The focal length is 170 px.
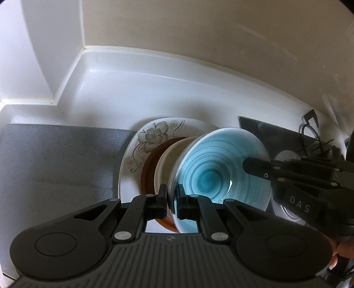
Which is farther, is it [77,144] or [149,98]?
[149,98]

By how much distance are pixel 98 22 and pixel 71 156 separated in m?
0.244

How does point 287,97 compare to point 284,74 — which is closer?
point 284,74

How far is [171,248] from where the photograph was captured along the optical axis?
53mm

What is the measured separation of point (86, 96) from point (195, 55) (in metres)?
0.236

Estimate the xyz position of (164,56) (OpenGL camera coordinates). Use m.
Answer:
(-0.016, 0.184, -0.294)

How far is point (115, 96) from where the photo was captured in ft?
0.959

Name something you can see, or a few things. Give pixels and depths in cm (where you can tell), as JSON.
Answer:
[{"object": "blue swirl bowl", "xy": [212, 173]}, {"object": "white counter", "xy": [132, 95], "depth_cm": 30.3}, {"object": "grey mat", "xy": [55, 166], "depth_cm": 20.9}, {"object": "white floral plate", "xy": [146, 142], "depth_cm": 24.0}, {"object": "brown plate", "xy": [150, 168]}, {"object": "cream bowl", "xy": [168, 160]}]

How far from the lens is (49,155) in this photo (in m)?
0.212

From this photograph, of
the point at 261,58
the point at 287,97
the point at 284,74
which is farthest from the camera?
the point at 287,97

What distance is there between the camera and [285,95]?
0.370 meters

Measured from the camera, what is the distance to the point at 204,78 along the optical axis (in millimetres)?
342

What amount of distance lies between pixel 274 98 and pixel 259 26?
22.7 cm

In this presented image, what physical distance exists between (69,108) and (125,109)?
0.353 feet

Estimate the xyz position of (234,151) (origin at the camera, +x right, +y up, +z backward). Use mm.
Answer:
(65, -3, -164)

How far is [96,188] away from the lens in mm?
219

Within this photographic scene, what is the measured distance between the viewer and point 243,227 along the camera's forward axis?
0.062 meters

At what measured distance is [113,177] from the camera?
0.232 m
